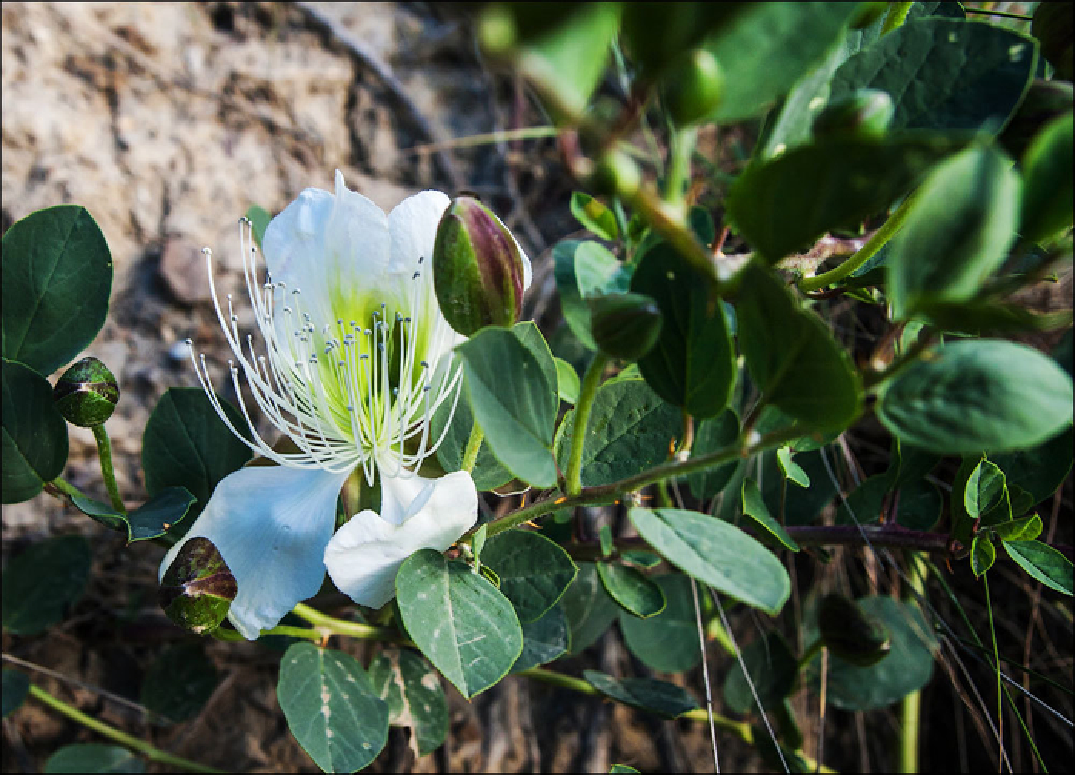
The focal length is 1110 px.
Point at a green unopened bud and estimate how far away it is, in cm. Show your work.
Position in the image: (477, 268)
Edge pixels: (465, 197), (486, 325)
Size in pixels = √((486 − 465)² + (325 − 197)²) = 130 px
True size ≈ 2.2 cm
Depth = focal length × true size / size in pixels = 1110 × 2.2 / 130 = 18.8 cm
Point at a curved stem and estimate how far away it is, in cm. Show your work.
Position in the image: (637, 480)
Edge pixels: (489, 526), (800, 431)
Size in pixels = √((800 − 489)² + (526 − 431)²) = 325 px
True size ≈ 5.3 cm
Depth = focal length × true size / size in pixels = 1110 × 5.3 / 325 = 18.1 cm
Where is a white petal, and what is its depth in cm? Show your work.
Position in the image: (269, 538)
Edge pixels: (240, 632), (291, 469)
Size in pixels = √((291 − 240)² + (632 − 469)²) = 171 px
True size ≈ 3.5 cm
Depth = focal length × true size / size in pixels = 1110 × 3.5 / 171 = 22.7 cm
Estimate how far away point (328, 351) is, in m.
0.24
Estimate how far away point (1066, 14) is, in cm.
17.5
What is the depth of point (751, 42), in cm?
14.6
